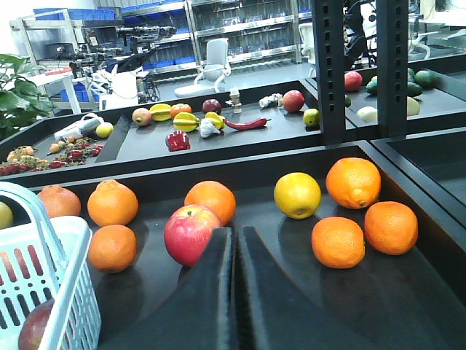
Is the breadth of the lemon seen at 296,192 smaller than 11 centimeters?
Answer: yep
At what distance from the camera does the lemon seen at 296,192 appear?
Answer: about 63.4 centimeters
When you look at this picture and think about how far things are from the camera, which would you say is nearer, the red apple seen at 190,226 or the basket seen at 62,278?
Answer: the basket
